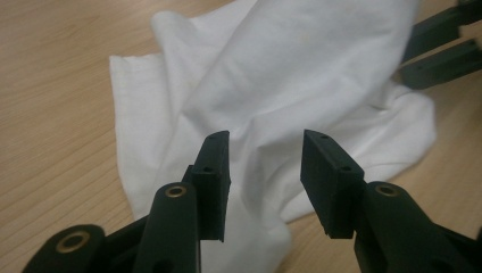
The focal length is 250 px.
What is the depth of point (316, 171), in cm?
8.6
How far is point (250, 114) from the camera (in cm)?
15.4
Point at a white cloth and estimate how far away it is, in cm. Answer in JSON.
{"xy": [269, 68], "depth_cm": 14.6}
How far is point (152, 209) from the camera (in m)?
0.062
